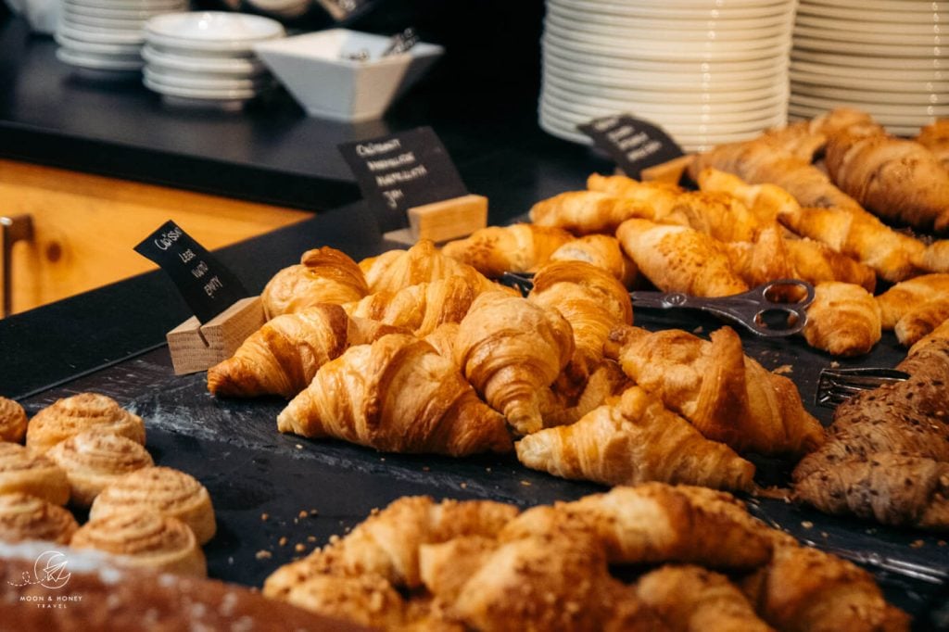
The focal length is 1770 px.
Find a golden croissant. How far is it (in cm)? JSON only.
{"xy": [397, 402], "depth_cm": 100.9}
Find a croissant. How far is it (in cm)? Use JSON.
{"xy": [656, 526], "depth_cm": 83.8}
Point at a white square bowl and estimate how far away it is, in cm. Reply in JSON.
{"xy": [343, 74], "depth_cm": 181.9}
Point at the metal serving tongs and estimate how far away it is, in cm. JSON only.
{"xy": [740, 309], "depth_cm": 125.3}
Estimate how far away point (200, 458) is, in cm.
101.0
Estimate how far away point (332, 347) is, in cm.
107.6
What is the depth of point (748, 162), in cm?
161.9
